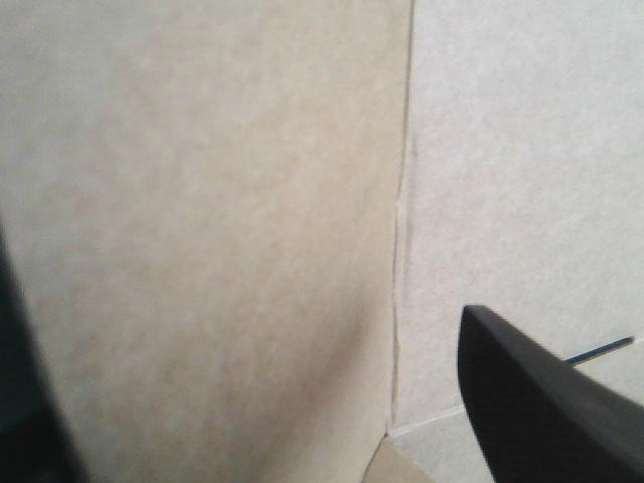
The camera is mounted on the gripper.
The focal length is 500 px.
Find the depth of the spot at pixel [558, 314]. 19.9 cm
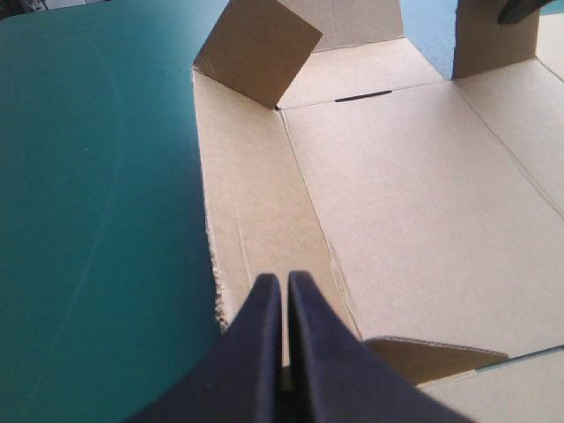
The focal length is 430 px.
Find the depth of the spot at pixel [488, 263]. 30.3 cm
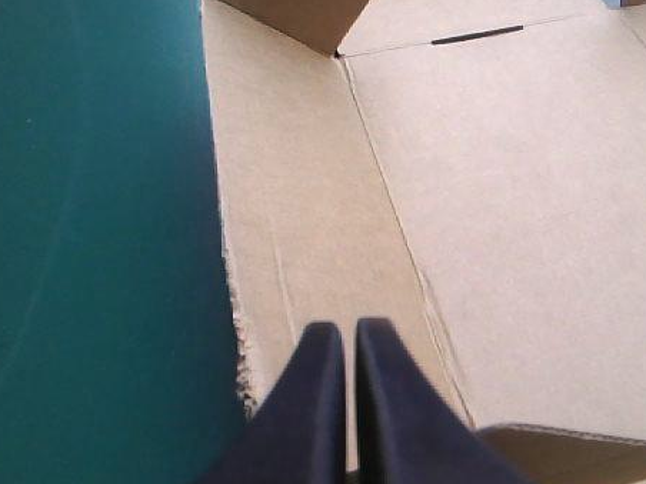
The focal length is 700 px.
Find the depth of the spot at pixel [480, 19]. 44.9 cm
